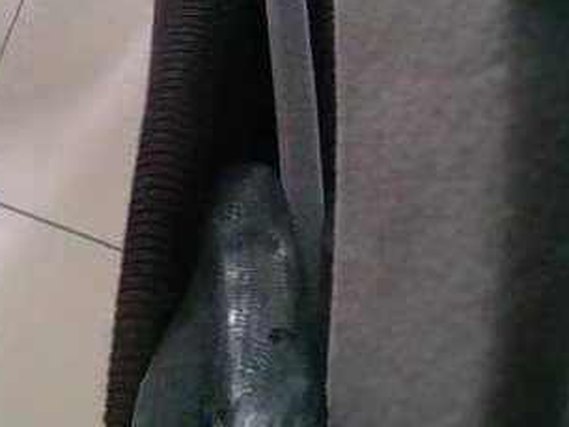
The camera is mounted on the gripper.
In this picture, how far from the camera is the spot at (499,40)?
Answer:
The spot at (499,40) has a depth from the camera of 6.1 cm.
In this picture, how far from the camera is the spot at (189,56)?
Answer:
The spot at (189,56) has a depth from the camera of 8.5 cm.
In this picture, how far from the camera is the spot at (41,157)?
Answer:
The spot at (41,157) has a depth from the camera of 91.0 cm.
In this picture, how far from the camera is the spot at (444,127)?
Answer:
The spot at (444,127) has a depth from the camera of 6.4 cm.
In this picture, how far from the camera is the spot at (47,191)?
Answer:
The spot at (47,191) has a depth from the camera of 90.3 cm.
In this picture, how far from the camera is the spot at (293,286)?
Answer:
The spot at (293,286) has a depth from the camera of 6.6 cm.
